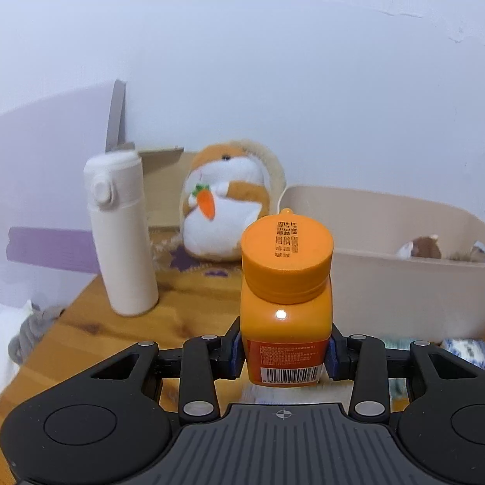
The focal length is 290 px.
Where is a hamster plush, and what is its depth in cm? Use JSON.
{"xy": [234, 185], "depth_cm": 36.6}
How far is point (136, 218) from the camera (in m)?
0.262
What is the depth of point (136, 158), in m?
0.247
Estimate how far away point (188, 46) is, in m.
0.405
